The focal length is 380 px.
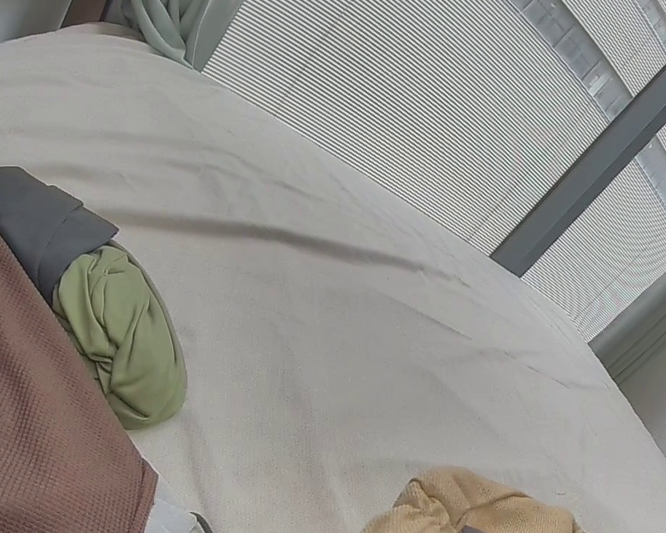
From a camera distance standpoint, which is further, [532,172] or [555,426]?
[532,172]

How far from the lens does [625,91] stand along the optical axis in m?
1.132

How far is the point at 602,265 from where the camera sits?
55.28 inches

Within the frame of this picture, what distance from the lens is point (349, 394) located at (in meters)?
0.362

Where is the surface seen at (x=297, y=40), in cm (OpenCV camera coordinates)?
(-12.7, -65.1, 105.9)

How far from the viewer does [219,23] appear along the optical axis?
3.202 ft

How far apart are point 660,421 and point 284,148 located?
2.133 metres

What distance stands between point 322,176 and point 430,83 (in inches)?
21.92

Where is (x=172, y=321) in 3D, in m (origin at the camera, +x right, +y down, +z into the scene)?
(-0.138, 0.042, 0.322)

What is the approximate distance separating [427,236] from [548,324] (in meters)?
0.523

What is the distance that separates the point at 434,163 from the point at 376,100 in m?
0.296

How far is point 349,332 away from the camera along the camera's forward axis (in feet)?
1.460

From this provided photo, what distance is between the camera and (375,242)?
731 mm

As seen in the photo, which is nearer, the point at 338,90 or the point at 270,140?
the point at 270,140

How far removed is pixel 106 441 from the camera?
0.196 meters

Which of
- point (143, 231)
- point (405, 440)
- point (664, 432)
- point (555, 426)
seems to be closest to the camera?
point (405, 440)

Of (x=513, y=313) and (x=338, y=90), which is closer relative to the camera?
(x=513, y=313)

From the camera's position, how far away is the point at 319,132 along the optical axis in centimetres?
120.6

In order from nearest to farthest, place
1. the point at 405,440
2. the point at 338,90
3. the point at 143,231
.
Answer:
the point at 405,440 < the point at 143,231 < the point at 338,90

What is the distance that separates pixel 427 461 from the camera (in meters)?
0.332

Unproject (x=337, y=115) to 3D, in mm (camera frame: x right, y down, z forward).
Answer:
(0, -470, 1181)

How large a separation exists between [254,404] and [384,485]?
129 millimetres

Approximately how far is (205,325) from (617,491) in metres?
0.702
